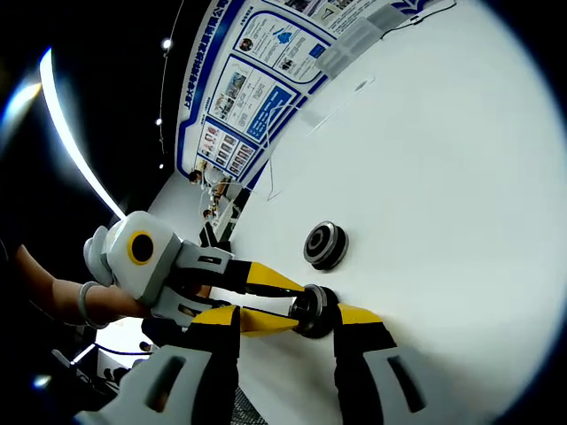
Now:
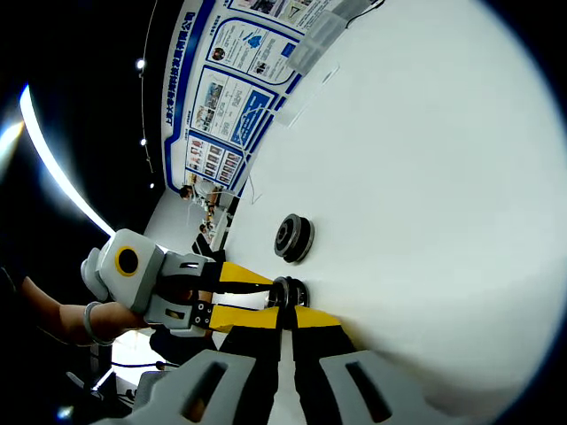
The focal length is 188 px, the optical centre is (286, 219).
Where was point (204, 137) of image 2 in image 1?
[220, 125]
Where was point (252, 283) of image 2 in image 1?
[283, 288]
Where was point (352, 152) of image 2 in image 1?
[394, 170]
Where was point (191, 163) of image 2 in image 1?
[204, 149]
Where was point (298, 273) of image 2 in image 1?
[328, 281]
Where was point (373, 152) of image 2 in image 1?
[418, 175]
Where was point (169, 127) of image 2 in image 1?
[187, 110]
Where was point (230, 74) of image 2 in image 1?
[255, 67]
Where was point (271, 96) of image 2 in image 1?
[293, 94]
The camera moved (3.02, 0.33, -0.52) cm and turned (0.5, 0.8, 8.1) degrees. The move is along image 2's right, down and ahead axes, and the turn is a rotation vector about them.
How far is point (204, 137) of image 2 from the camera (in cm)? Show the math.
In image 1: (220, 125)
Lens distortion: too large to triangulate
Estimated depth ~ 260.0 cm
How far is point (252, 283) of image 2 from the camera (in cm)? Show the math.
In image 1: (283, 288)
Lens distortion: small
Corrected for the turn = (283, 288) rotated by (-0.5, -0.8, -8.1) degrees = (290, 290)
Disparity in x = 290 - 252 = 38 px
Pixels from centre = 290 - 286 = 4 px
Depth = (focal length * move right - pixels from centre * move ahead) / disparity = (188 * 3.02 - 4 * (-0.52)) / 38 = (567.76 - (-2.08)) / 38 = 569.84 / 38 = 15.0 cm
